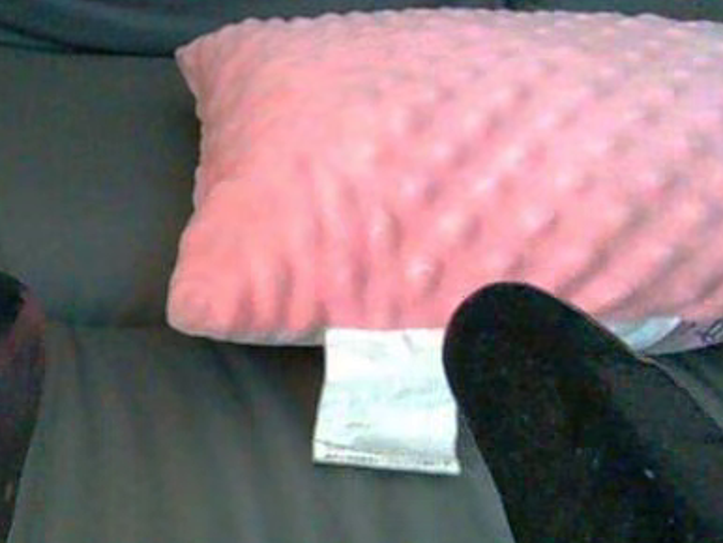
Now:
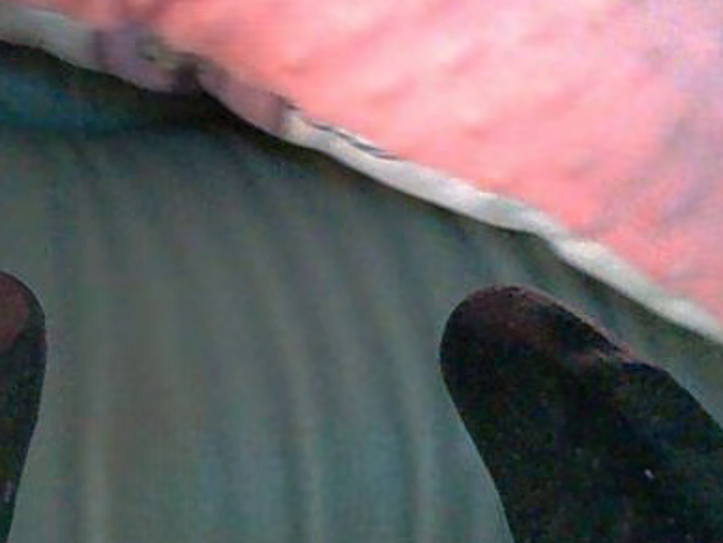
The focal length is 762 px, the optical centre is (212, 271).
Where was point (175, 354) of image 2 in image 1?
[131, 542]
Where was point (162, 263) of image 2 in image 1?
[133, 452]
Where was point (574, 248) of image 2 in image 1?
hidden
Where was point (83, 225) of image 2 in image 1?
[65, 410]
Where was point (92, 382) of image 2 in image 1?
out of view
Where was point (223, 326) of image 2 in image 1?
[184, 519]
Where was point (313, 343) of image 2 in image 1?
out of view
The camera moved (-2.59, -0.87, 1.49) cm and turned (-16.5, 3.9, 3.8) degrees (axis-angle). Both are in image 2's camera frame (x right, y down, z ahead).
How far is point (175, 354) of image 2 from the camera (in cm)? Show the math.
Same point in image 1: (131, 542)
Lens distortion: small
With the camera's turn undone = (131, 542) rotated by (16.5, -3.9, -3.8) degrees = (94, 319)
Parallax in x = 94 − 175 = -81 px
Pixels from centre = 94 − 212 = -118 px
Depth = (focal length × move right − pixels from centre × move ahead) ÷ parallax = (762 × (-2.59) − (-118) × 1.49) ÷ (-81) = (-1973.58 − (-175.82)) ÷ (-81) = -1797.76 ÷ (-81) = 22.2 cm
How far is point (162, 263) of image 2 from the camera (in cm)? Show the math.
Same point in image 1: (133, 452)
Lens distortion: small
With the camera's turn undone = (133, 452) rotated by (16.5, -3.9, -3.8) degrees = (87, 236)
Parallax in x = 87 − 162 = -75 px
Pixels from centre = 87 − 212 = -125 px
Depth = (focal length × move right − pixels from centre × move ahead) ÷ parallax = (762 × (-2.59) − (-125) × 1.49) ÷ (-75) = (-1973.58 − (-186.25)) ÷ (-75) = -1787.33 ÷ (-75) = 23.8 cm
